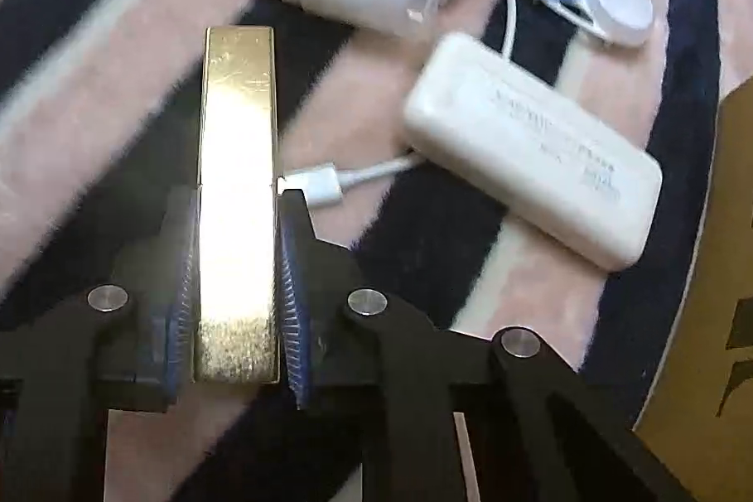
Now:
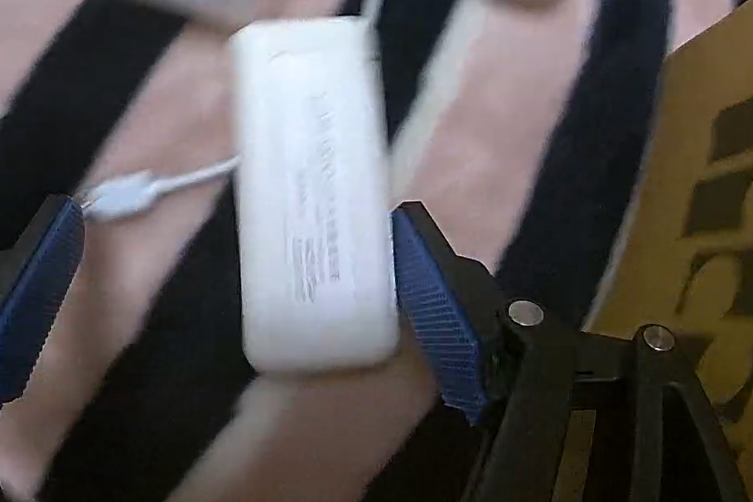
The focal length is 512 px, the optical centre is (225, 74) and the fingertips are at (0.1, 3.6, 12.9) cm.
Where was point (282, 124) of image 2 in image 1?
[497, 118]
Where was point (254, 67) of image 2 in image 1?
[460, 68]
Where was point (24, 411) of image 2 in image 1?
[165, 420]
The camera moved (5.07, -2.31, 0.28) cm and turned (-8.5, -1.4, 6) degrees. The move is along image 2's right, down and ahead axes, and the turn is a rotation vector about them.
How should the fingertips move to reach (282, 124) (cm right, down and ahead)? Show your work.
Same point in image 1: (497, 118)
Lens distortion: too large to triangulate
Depth by eye ≈ 11.5 cm
Right of the camera = (x - centre x) × depth / focal length = (282 - 225) × 11.5 / 512 = 1.3 cm
Down from the camera = (y - centre y) × depth / focal length = (124 - 74) × 11.5 / 512 = 1.1 cm
From the fingertips = (right, down, depth) - fingertips = (1.3, 1.1, 11.5) - (0.1, 3.6, 12.9) = (1.2, -2.5, -1.4) cm
Between the fingers? no
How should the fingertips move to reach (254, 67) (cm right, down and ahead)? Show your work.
Same point in image 1: (460, 68)
Lens distortion: large, but it mostly cancels out here
Without the rotation = (460, 68) rotated by (8.5, 1.4, -6) degrees = (473, -35)
Parallax in x = 473 - 254 = 219 px
Pixels from centre = 473 - 225 = 248 px
Depth = (focal length × move right - pixels from centre × move ahead) / parallax = (512 × 5.07 - 248 × 0.28) / 219 = (2595.84 - 69.44) / 219 = 2526.4 / 219 = 11.5 cm
Right of the camera = (x - centre x) × depth / focal length = (254 - 225) × 11.5 / 512 = 0.7 cm
Down from the camera = (y - centre y) × depth / focal length = (67 - 74) × 11.5 / 512 = -0.2 cm
From the fingertips = (right, down, depth) - fingertips = (0.7, -0.2, 11.5) - (0.1, 3.6, 12.9) = (0.6, -3.8, -1.4) cm
Between the fingers? no
